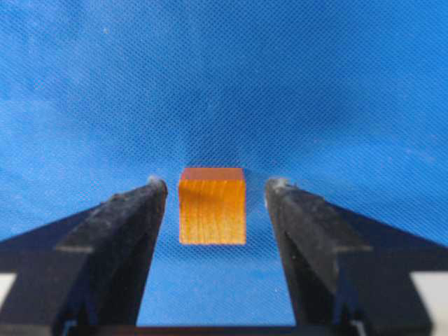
[request] I'd like the distance from the camera to the block. Measure in centimeters.
[reply] About 16.6cm.
[request] Teleop here, how wide is the block so I can set the jaws (centimeters)?
[reply] About 2.4cm.
